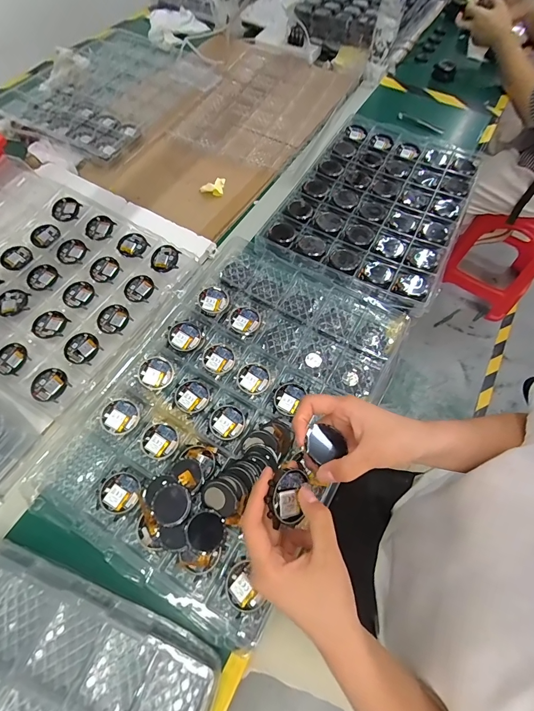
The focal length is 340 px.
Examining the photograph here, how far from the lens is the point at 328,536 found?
27.5cm

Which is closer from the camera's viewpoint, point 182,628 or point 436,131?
point 182,628

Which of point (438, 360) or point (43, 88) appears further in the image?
point (438, 360)

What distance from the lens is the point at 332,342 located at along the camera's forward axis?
1.606ft

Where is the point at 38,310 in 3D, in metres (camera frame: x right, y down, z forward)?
(-0.327, -0.065, 0.491)

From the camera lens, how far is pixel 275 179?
695 millimetres

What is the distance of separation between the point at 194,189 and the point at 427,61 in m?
0.823

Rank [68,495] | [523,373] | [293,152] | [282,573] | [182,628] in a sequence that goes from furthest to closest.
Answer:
[523,373], [293,152], [68,495], [182,628], [282,573]

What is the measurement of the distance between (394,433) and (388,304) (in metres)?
0.289

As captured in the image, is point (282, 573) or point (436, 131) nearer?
point (282, 573)

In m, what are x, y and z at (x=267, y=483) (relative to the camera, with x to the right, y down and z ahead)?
(0.001, 0.107, 0.285)

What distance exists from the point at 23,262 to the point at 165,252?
0.222m

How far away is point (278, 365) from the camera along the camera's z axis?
0.480 meters

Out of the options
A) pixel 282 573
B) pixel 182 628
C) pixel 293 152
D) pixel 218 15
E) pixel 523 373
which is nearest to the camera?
pixel 282 573

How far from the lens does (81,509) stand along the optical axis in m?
0.387

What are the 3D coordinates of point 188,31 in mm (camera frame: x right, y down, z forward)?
(-223, -929, 981)

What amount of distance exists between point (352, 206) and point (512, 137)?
872mm

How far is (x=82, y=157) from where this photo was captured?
69.6 centimetres

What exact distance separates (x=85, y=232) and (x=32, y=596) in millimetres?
494

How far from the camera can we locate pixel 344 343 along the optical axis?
485 millimetres

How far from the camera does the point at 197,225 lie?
2.061 ft

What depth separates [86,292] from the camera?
50.4 centimetres

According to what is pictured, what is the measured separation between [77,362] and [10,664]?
1.028 ft
